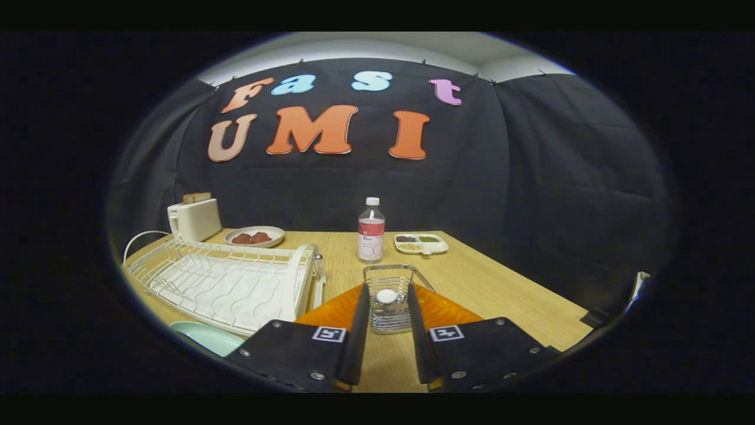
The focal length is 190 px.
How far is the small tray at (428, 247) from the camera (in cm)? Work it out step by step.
Physical span ≈ 15.6 cm
Edges: (394, 243), (447, 244)
Span in the image = √((447 − 394)² + (244 − 243)²) = 53 px
Distance from the camera = focal length × physical span ÷ span in the image = 190 × 15.6 ÷ 53 = 55.9 cm
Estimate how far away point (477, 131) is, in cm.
70.9
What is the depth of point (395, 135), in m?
0.667
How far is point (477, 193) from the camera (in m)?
0.766
